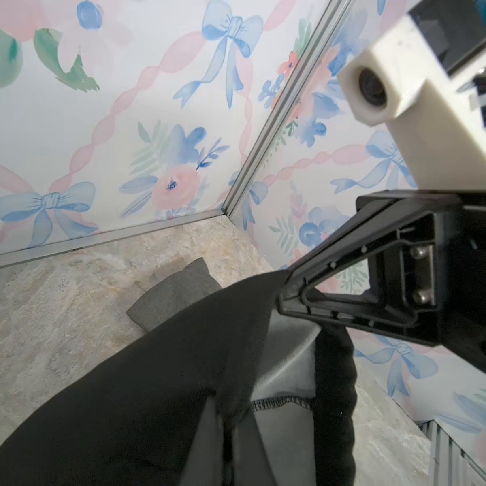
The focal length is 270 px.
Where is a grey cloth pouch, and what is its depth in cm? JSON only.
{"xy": [190, 284], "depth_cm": 46.6}
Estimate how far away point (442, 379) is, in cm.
60.4
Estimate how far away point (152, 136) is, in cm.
49.6
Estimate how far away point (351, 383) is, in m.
0.177
